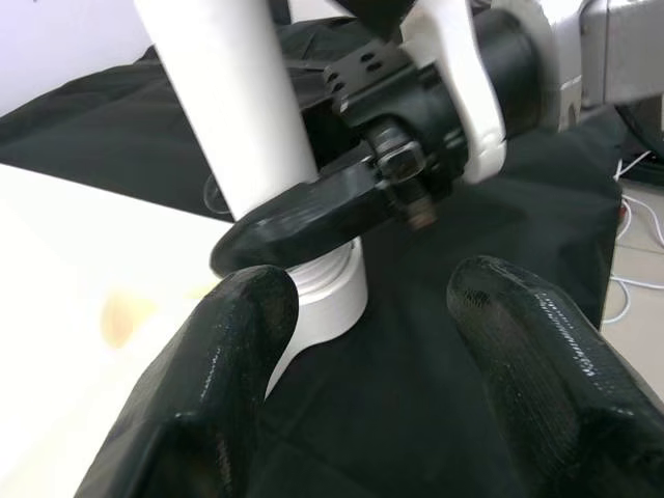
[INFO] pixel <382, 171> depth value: 0.135 metres.
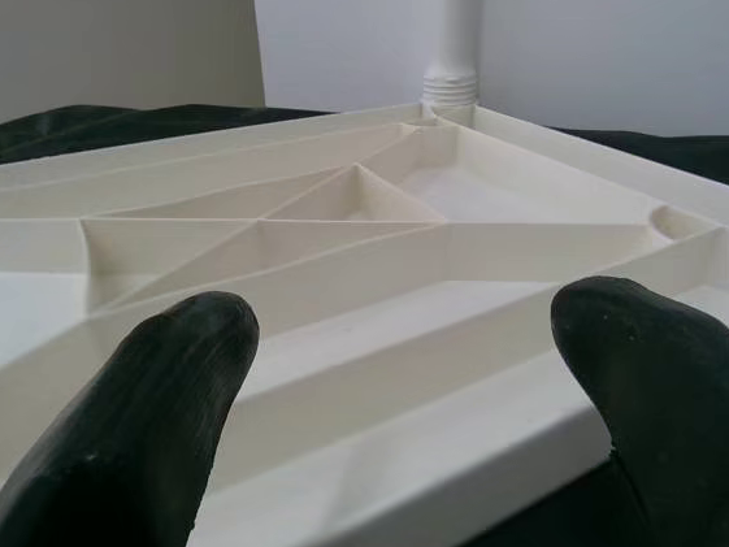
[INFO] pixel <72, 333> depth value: 0.162 metres.
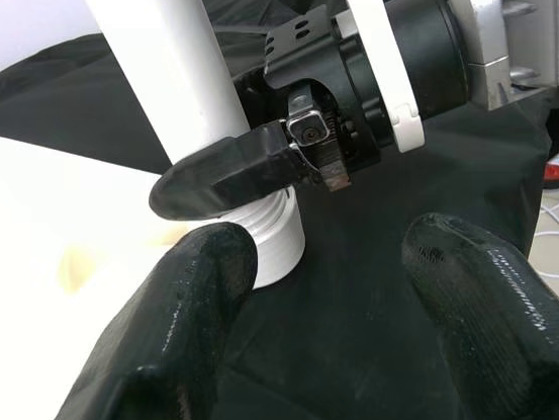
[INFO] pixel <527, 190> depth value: 0.236 metres.
